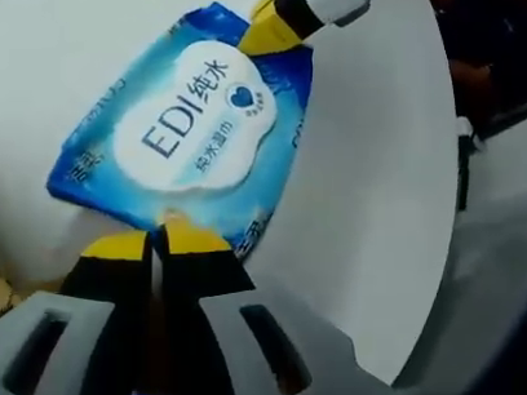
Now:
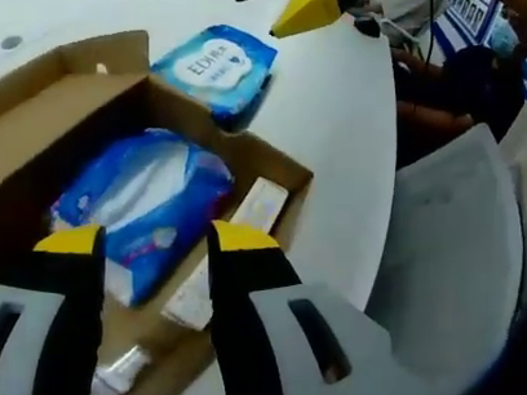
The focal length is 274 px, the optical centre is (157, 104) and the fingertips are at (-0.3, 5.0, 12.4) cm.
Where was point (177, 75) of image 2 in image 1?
[122, 164]
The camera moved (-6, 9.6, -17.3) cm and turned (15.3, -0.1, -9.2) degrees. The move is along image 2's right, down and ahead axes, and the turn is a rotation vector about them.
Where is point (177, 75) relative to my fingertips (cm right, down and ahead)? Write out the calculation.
Same point in image 1: (122, 164)
Lens distortion: small
Without the rotation = (122, 164) rotated by (-15.3, 0.1, 9.2) degrees = (103, 240)
Disparity in y = 240 − 75 = 165 px
Pixels from centre = 240 − 104 = 136 px
Depth = (focal length × move down − pixels from centre × move ahead) / disparity = (274 × 9.6 − 136 × (-17.3)) / 165 = (2630.4 − (-2352.8)) / 165 = 4983.2 / 165 = 30.2 cm
Right of the camera = (x − centre x) × depth / focal length = (177 − 157) × 30.2 / 274 = 2.2 cm
Down from the camera = (y − centre y) × depth / focal length = (75 − 104) × 30.2 / 274 = -3.2 cm
Offset = (right, down, depth) − fingertips = (2.2, -3.2, 30.2) − (-0.3, 5.0, 12.4) = (2.5, -8.2, 17.8) cm
If I closed now, would that point be between the fingertips? no
